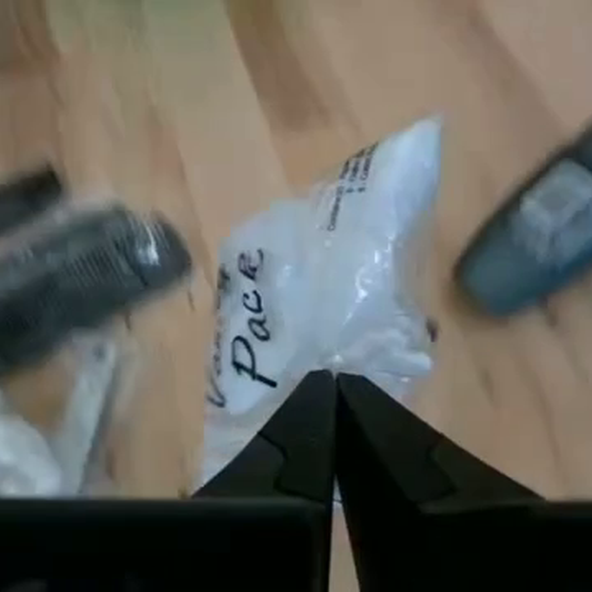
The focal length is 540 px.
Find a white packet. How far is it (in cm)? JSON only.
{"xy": [318, 311], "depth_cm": 12.7}
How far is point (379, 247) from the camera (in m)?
0.123
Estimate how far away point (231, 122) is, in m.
0.259
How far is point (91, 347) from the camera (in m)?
0.211
